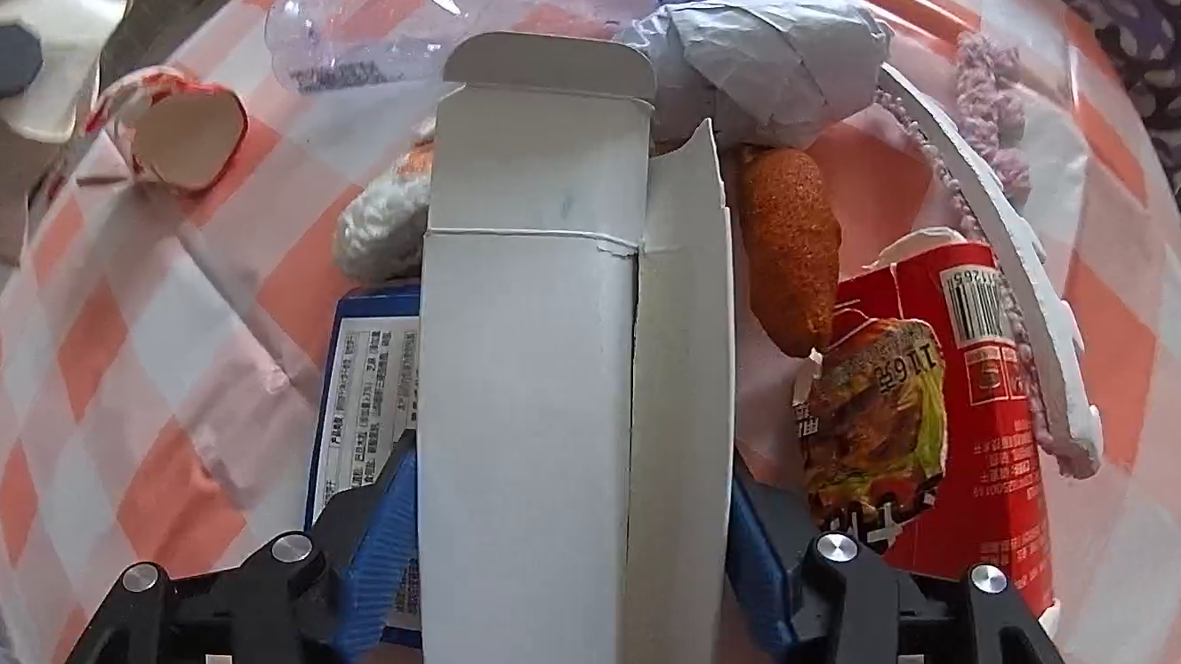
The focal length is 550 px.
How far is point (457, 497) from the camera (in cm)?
10.1
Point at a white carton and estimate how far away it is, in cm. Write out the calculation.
Position in the image: (546, 434)
Edges: (420, 377), (733, 377)
Size in pixels = 733 - 420 = 313 px
Real size ≈ 6.1 cm
Depth = focal length · real size / size in pixels = 550 · 6.1 / 313 = 10.7 cm
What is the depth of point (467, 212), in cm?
11.7
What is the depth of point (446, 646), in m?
0.09
